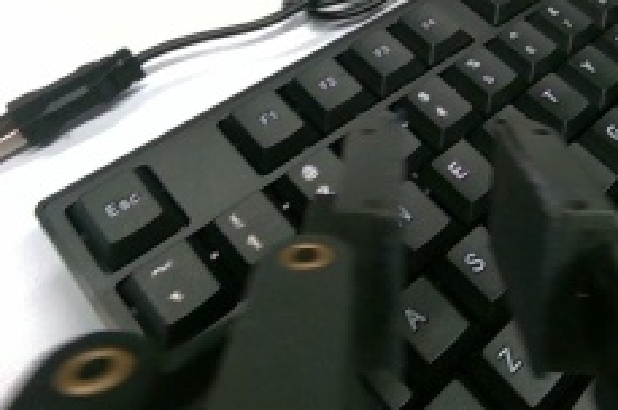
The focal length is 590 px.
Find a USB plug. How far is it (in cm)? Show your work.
Position in the image: (44, 111)
Endpoints: (44, 88), (64, 129)
Apparent size = sqrt((64 - 44)**2 + (129 - 88)**2) = 46 px
True size ~ 1.2 cm
Distance = focal length * true size / apparent size = 590 * 1.2 / 46 = 15.4 cm
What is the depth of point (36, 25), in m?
0.180
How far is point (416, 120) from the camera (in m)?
0.151
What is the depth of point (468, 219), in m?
0.137
